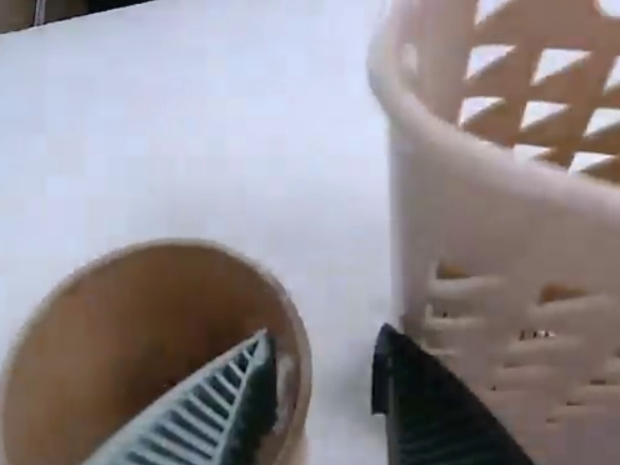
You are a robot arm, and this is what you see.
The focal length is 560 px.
### Say whether pixel (216, 235) is located less than 11 cm from the camera that shot this. Write 1 for yes and 0 for no.
0

### Compare the depth of pixel (333, 138) and pixel (608, 39); which is closer to the camera?
pixel (608, 39)

### what is distance between pixel (333, 138) and pixel (216, 235)
Measure in centimetres.
7.1

### How far away from the viewer does pixel (136, 384) sit (centimetres)?
18.9

### Say which is nearer to the lens: pixel (255, 386) or pixel (176, 135).
pixel (255, 386)

### How far from the camera would you say pixel (13, 203) is (centimetres)?
26.5

### I'm wondering how far pixel (13, 203) is from pixel (136, 384). Measure in centimetres.
12.9

